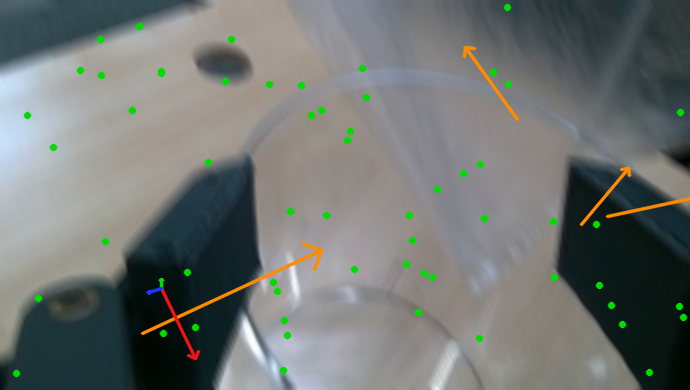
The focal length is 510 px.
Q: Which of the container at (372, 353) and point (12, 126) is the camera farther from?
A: point (12, 126)
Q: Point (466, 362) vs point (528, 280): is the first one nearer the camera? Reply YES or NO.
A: YES
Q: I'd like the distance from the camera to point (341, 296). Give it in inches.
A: ~12.5 inches
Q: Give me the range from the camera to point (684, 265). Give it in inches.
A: ~2.6 inches
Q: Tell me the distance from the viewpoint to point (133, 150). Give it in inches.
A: ~14.2 inches
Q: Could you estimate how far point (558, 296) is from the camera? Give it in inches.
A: ~14.0 inches
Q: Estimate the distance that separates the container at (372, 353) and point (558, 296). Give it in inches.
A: ~5.7 inches
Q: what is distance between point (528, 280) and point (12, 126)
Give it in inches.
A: ~14.5 inches
